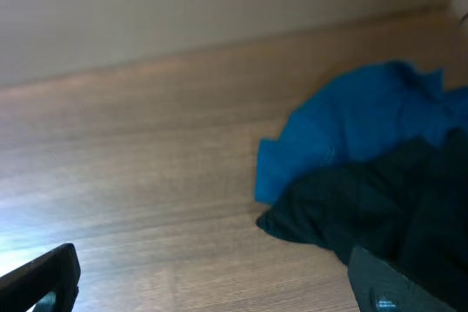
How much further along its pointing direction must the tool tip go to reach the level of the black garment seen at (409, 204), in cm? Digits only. 19.3
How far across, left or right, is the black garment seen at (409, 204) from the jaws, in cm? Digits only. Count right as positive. 21.2
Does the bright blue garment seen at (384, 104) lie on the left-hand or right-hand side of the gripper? right
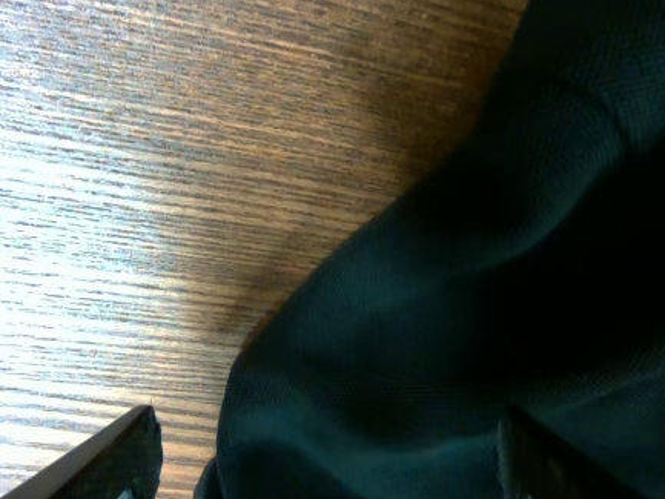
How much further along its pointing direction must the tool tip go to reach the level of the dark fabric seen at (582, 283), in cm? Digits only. 1.5
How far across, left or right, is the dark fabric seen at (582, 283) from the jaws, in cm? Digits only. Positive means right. 5.0
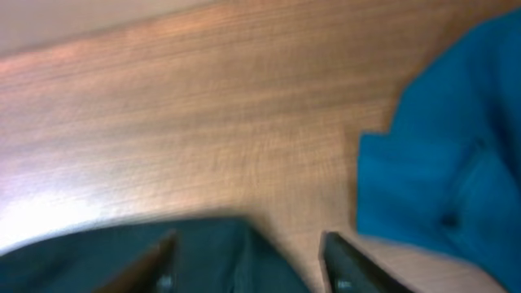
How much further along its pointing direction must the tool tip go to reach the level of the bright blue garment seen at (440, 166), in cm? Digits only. 10.2
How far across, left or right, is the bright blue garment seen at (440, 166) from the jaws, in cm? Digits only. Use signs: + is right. 13.7
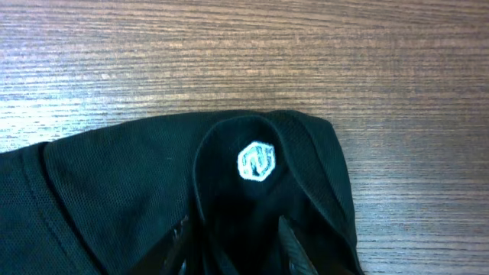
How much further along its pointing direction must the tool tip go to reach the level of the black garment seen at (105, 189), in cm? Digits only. 1.8
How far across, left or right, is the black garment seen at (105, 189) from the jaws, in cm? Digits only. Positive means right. -6.1
